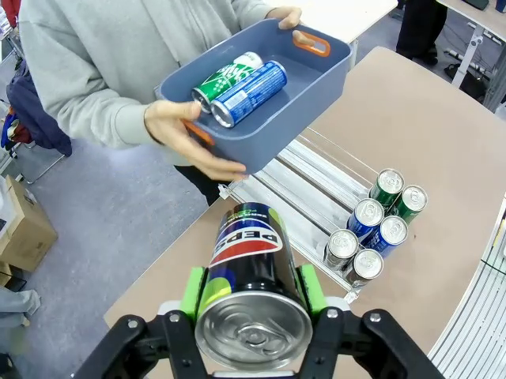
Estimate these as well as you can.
- Please work out how wide the blue can at column 232, row 106 is. Roughly is fine.
- 5 cm.
